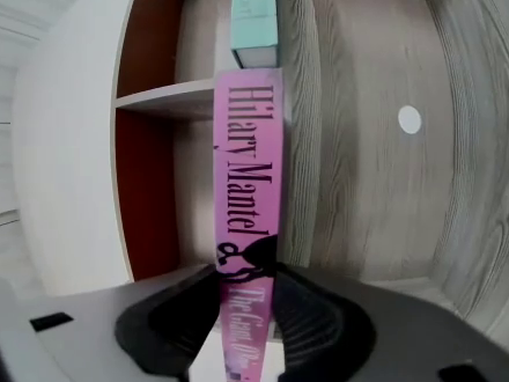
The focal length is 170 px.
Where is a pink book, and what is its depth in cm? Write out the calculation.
Position in the image: (249, 116)
Edges: (215, 228), (278, 228)
Size in the image = 278 - 215 = 63 px
Real size ≈ 3.5 cm
Depth = focal length × real size / size in the image = 170 × 3.5 / 63 = 9.4 cm
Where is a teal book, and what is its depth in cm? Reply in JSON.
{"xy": [255, 37], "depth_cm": 10.7}
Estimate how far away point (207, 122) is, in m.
0.301
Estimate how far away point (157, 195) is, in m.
0.284
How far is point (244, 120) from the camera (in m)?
0.089
